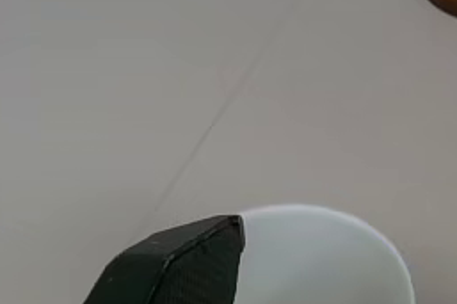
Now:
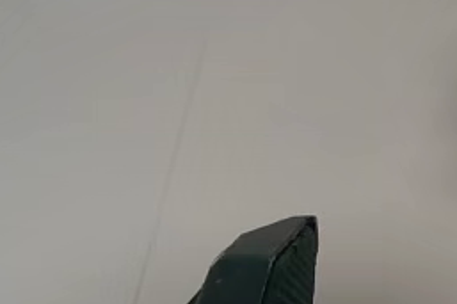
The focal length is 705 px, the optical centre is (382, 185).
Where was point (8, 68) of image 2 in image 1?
out of view
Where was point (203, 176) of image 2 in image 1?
[308, 57]
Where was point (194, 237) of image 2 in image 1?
[283, 107]
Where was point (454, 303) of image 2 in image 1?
out of view
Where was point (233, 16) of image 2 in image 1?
out of view
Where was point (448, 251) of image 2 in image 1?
out of view
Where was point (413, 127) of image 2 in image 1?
out of view
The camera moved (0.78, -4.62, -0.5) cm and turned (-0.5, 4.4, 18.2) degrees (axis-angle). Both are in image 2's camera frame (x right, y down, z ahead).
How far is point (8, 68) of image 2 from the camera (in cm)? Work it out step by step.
Same point in image 1: out of view, so can't triangulate
Estimated depth ≈ 46.6 cm
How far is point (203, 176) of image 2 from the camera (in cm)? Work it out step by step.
Same point in image 1: (308, 57)
Lens distortion: small
With the camera's turn undone = (308, 57) rotated by (0.5, -4.4, -18.2) degrees = (215, 88)
Shift in y = 88 - 176 = -88 px
Pixels from centre = 88 - 185 = -97 px
Depth = (focal length × move down - pixels from centre × move ahead) / shift = (705 × (-4.62) - (-97) × (-0.5)) / (-88) = (-3257.1 - 48.5) / (-88) = -3305.6 / (-88) = 37.6 cm
